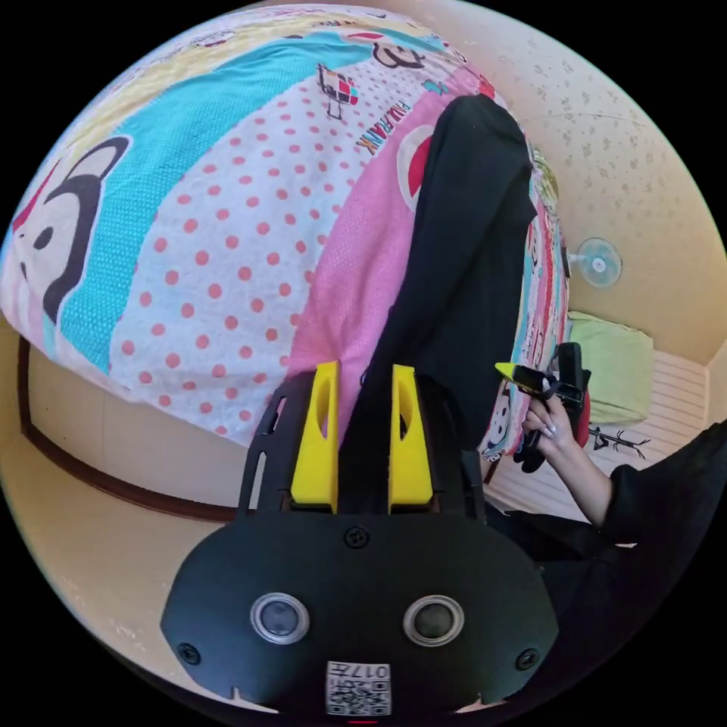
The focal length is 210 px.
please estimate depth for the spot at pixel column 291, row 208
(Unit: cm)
11.6
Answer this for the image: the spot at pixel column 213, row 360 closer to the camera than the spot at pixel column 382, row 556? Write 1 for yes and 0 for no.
0
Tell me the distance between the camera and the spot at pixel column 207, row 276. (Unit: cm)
9.6
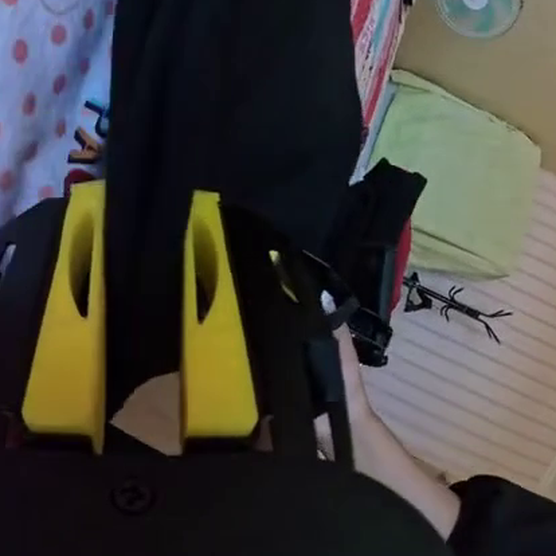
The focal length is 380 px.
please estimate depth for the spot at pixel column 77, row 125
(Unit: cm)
15.9
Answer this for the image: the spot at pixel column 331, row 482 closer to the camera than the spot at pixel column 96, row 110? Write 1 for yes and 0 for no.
1
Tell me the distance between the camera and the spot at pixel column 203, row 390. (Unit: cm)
7.3
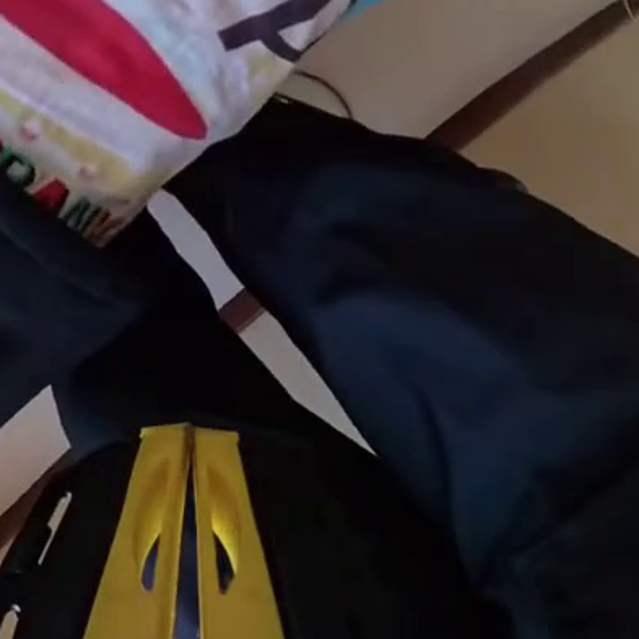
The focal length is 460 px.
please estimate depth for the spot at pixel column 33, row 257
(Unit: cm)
15.2
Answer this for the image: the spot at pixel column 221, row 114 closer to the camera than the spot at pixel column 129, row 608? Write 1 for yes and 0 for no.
0
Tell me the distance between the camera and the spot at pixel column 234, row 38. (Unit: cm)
15.1
